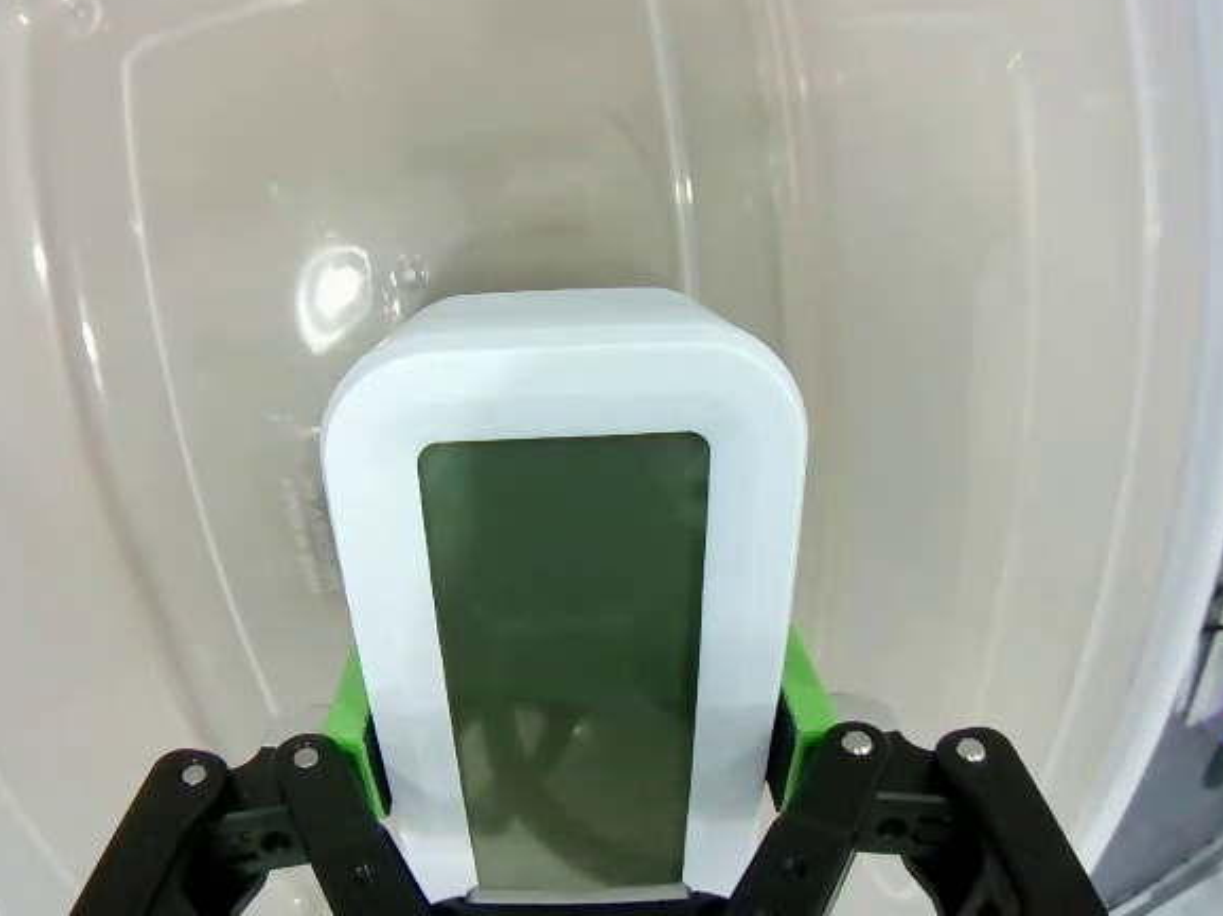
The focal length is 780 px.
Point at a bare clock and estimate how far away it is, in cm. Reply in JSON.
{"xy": [562, 664], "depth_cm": 10.5}
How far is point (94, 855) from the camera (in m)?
0.209
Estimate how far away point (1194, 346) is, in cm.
18.1
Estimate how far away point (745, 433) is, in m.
0.096
